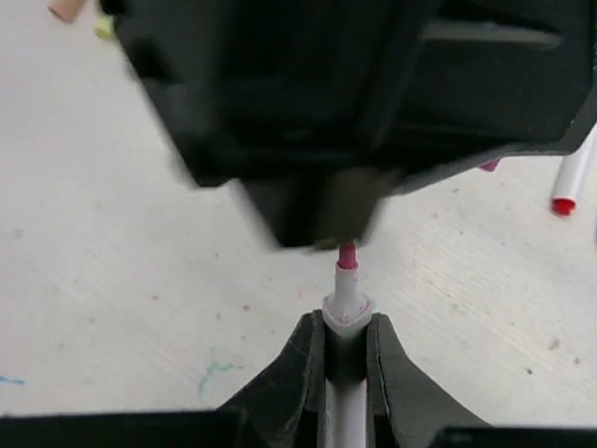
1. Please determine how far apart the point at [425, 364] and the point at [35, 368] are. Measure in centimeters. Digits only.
21.1
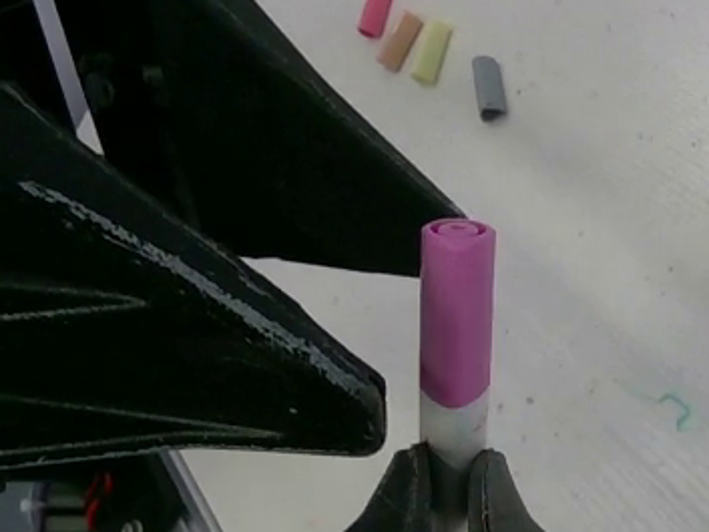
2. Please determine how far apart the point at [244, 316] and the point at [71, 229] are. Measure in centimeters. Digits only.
2.3
